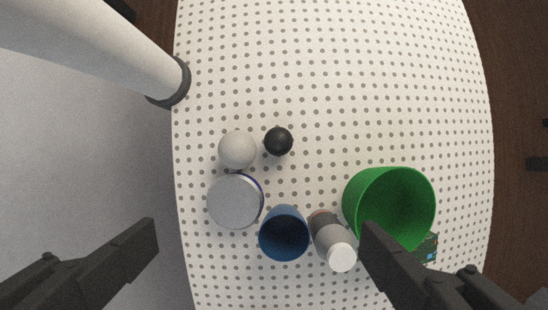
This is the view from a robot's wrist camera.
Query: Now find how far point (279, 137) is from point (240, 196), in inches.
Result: 3.9 inches
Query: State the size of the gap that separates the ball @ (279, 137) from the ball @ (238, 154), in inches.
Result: 0.4 inches
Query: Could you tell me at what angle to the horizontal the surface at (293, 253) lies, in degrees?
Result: 89 deg
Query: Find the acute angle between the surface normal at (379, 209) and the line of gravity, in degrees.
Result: 0 deg
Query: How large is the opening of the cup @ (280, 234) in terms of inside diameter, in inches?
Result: 2.4 inches
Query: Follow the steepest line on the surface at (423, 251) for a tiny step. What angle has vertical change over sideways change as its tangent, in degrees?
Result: 0 deg
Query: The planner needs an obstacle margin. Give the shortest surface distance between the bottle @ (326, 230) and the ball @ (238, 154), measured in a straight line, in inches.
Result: 4.8 inches
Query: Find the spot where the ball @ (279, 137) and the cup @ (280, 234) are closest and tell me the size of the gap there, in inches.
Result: 2.8 inches
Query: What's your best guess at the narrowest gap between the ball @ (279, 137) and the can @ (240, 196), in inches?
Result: 1.8 inches
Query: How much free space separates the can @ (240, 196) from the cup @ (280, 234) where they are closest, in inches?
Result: 0.3 inches
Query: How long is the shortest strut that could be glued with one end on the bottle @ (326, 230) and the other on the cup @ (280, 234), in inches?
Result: 0.2 inches
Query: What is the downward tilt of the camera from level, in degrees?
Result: 88 deg
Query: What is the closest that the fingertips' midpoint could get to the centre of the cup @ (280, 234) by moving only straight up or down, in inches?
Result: 2.5 inches
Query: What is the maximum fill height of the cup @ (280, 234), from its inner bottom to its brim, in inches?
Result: 3.2 inches
